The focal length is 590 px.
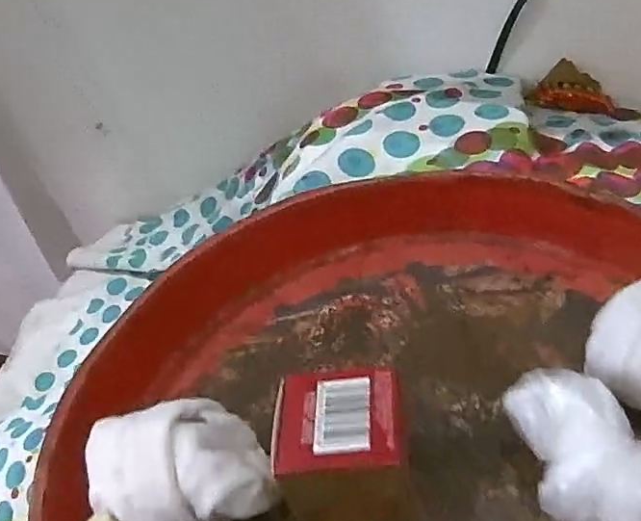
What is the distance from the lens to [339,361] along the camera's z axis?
0.917 feet

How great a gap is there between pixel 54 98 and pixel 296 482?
2.088ft

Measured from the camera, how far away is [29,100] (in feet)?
2.208

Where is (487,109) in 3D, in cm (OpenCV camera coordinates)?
(11.7, -11.3, 40.7)

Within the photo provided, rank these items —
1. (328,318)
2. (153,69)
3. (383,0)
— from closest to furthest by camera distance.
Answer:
(328,318), (383,0), (153,69)

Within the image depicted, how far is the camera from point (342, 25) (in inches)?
19.38

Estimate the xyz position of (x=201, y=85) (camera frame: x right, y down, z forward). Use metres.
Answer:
(-0.122, -0.184, 0.585)

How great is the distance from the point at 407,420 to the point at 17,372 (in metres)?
0.487

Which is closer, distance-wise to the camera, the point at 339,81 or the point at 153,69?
the point at 339,81

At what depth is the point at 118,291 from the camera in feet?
2.080

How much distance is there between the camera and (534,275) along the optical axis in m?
0.297

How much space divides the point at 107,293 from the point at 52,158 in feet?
0.765

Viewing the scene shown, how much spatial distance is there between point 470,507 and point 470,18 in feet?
1.271

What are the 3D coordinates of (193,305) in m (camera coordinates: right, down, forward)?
(-0.068, 0.023, 0.312)

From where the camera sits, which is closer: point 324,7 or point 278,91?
point 324,7

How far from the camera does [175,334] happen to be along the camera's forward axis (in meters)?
0.305

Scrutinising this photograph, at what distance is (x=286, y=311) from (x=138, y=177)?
459 mm

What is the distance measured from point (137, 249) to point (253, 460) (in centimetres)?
48.0

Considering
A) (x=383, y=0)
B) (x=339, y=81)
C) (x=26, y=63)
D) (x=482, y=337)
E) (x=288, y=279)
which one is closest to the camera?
(x=482, y=337)

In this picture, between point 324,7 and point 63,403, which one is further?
point 324,7

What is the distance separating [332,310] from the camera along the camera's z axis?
308mm

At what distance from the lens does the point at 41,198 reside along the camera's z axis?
79.7cm

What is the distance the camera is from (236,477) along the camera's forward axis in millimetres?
193
